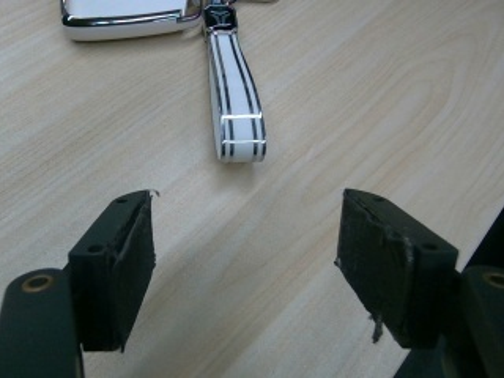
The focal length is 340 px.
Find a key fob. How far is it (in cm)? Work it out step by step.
Location: (98, 19)
Edge pixels: (62, 20), (199, 20)
Span in the image = 199 − 62 = 137 px
Physical span ≈ 6.3 cm
Distance = focal length × physical span / span in the image = 340 × 6.3 / 137 = 15.6 cm
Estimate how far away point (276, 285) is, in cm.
13.0
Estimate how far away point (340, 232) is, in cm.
9.9
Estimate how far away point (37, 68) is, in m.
0.153
